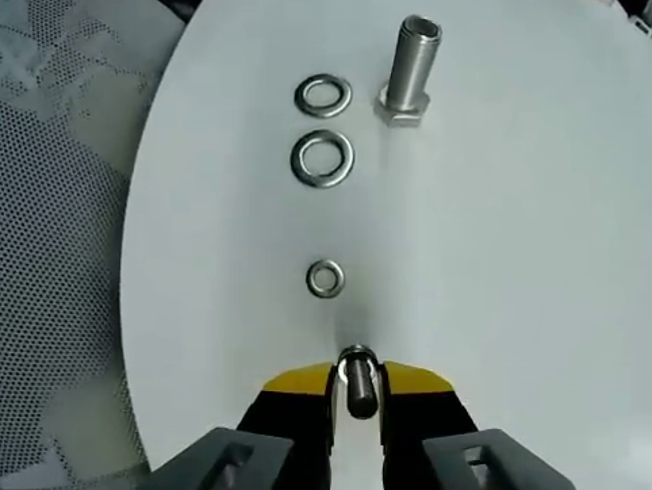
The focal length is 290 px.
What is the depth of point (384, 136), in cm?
15.9
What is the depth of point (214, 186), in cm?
15.6
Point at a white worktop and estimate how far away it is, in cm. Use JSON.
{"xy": [545, 267], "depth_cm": 14.2}
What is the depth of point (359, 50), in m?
0.174
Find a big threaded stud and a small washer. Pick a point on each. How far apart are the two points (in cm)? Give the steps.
Big threaded stud: pixel (409, 68), depth ≈ 11.9 cm
Small washer: pixel (325, 278), depth ≈ 14.3 cm
Gap in the image plane ≈ 11.0 cm
Depth gap = 14.3 - 11.9 = 2.4 cm
Total distance = sqrt(gap in the image plane^2 + depth gap^2) = sqrt(11.0^2 + 2.4^2) = 11.3 cm
